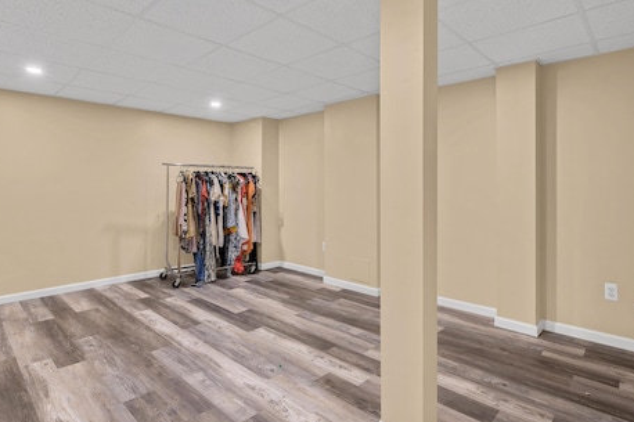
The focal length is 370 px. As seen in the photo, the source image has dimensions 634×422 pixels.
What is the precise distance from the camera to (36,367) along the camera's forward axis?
240 centimetres

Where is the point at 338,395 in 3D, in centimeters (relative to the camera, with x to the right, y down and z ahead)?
(11, 109, 231)

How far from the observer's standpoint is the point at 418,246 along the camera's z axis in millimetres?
1755

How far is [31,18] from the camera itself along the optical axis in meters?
2.00

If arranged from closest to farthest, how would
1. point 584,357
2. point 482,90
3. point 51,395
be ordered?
point 51,395
point 584,357
point 482,90

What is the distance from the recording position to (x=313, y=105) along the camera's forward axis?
4.67m

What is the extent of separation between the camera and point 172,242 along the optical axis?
5.06 metres

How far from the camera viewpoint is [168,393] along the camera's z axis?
2214 mm

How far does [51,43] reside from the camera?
2.38 meters

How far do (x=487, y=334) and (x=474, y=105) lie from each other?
2.08 meters

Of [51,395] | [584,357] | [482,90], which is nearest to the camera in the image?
[51,395]

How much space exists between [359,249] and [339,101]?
183 cm

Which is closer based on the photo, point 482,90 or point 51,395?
point 51,395

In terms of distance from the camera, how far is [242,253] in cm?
518

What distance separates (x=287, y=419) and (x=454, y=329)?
1.92 m

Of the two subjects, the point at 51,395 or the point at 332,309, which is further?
the point at 332,309

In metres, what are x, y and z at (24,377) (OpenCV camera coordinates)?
(-1.92, 1.08, 2.28)

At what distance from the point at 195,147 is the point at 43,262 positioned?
2.42 meters

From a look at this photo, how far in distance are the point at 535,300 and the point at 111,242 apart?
452 cm

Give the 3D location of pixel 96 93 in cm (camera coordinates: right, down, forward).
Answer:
(-246, -131, 373)

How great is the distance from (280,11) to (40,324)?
3326mm

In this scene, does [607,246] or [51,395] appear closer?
[51,395]

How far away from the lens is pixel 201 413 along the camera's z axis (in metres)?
2.05
